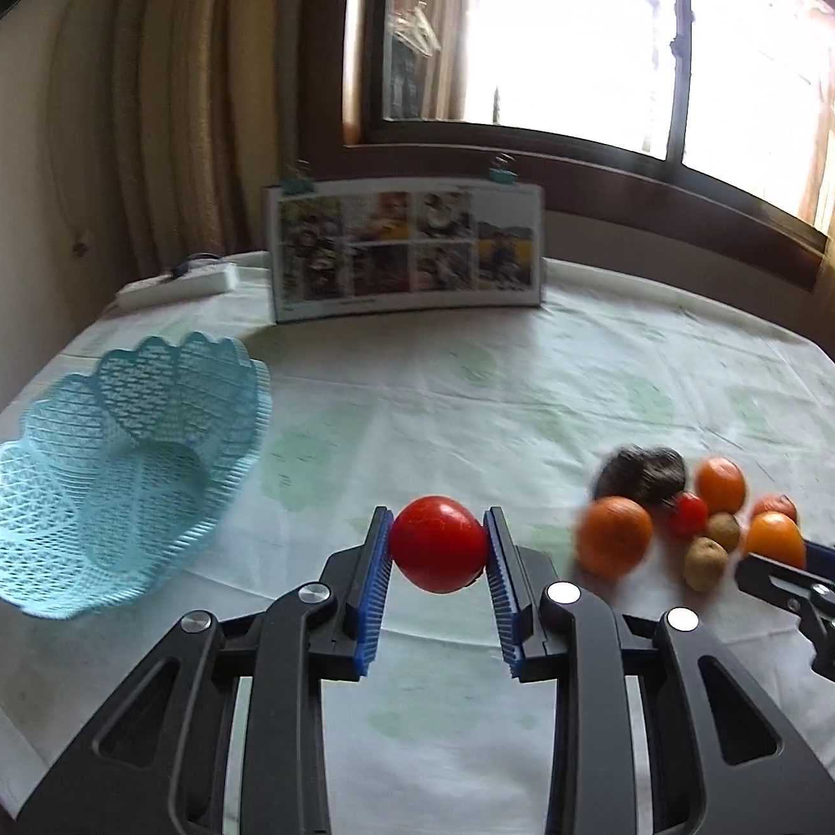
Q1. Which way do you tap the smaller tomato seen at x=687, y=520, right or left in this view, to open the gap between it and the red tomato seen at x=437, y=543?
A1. Right

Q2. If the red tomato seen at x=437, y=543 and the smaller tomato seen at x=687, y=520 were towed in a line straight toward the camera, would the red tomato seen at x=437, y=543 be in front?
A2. Yes

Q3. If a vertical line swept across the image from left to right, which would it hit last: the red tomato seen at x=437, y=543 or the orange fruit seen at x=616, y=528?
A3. The orange fruit

